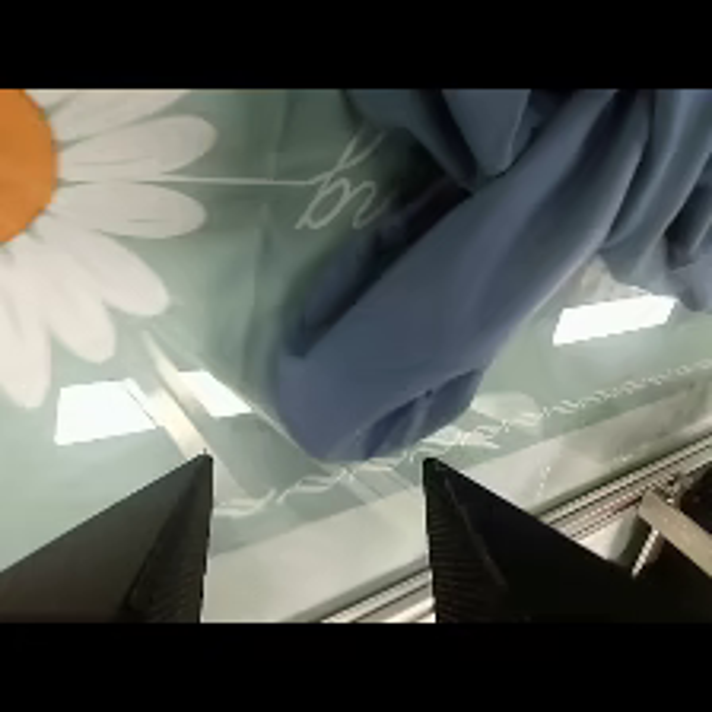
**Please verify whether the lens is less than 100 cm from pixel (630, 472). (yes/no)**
yes

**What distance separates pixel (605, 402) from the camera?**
I'd estimate 42.9 cm.

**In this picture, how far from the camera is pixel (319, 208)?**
The depth is 23.3 cm.

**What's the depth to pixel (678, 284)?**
The depth is 41.5 cm.

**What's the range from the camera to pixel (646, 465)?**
51.4 cm from the camera.

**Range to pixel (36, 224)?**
It's roughly 18.0 cm from the lens.

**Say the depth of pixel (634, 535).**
Its depth is about 54.4 cm.

